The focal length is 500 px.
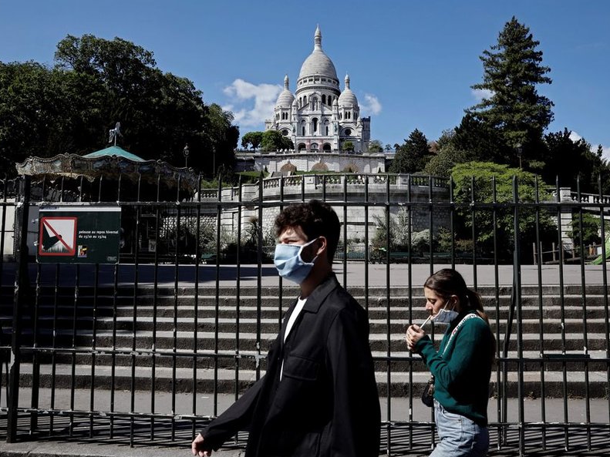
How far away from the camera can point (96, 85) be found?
4052cm

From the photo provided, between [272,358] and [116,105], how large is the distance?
1681 inches

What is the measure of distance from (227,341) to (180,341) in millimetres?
678

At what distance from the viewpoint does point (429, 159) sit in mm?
64219

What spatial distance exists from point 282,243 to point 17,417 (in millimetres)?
3990

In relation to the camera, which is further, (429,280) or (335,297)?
(429,280)

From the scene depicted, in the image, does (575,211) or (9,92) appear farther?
(9,92)

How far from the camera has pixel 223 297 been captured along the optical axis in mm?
8037

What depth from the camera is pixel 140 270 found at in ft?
45.4

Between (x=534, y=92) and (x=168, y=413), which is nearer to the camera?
(x=168, y=413)

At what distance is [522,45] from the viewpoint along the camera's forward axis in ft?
151

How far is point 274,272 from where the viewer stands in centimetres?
1252

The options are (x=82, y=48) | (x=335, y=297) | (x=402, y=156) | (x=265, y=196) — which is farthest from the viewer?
(x=402, y=156)

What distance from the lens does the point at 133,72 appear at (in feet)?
147

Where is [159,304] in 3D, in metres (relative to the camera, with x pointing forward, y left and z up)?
(8.00, 2.30, -1.20)

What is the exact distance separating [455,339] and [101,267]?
1346cm

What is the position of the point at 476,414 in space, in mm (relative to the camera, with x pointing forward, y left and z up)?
(2600, -891, -966)

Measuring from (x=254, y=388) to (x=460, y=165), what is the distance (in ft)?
132

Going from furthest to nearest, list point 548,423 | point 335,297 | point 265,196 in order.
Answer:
point 265,196
point 548,423
point 335,297

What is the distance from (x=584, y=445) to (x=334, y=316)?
3.75 meters

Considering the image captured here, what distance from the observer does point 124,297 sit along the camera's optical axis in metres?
8.11

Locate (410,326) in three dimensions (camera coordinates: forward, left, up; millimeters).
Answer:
(2809, -590, -547)

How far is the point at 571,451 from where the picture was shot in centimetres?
425
